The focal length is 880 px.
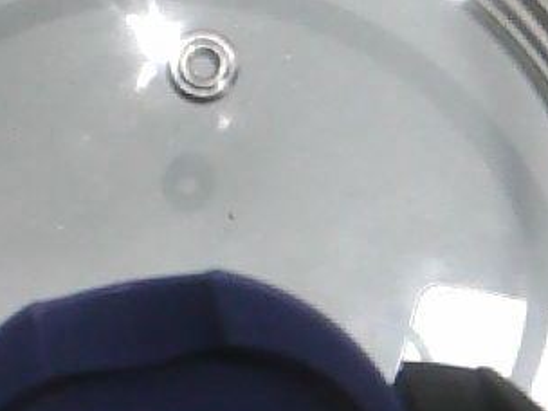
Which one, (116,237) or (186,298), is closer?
(186,298)

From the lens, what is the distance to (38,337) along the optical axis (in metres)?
0.095

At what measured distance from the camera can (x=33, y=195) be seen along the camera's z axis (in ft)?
0.525

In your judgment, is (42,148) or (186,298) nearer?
(186,298)

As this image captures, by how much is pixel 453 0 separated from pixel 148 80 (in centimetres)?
5.5

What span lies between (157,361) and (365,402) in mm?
23

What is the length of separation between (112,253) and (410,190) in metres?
0.056

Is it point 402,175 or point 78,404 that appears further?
point 402,175

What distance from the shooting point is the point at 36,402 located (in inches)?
3.72

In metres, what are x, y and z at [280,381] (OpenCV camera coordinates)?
(0.001, 0.020, 0.099)

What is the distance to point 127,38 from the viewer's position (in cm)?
15.6

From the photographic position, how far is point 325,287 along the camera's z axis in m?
0.169

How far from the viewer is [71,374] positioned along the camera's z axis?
0.095m

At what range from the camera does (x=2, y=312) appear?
0.164 m

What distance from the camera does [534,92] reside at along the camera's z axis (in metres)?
0.165

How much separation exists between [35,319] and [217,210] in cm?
7.2

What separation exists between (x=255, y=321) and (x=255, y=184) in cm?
6.7

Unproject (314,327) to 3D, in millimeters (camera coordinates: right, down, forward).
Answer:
(4, 14, 100)

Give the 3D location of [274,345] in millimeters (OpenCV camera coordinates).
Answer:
(0, 16, 100)

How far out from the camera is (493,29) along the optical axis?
0.162m
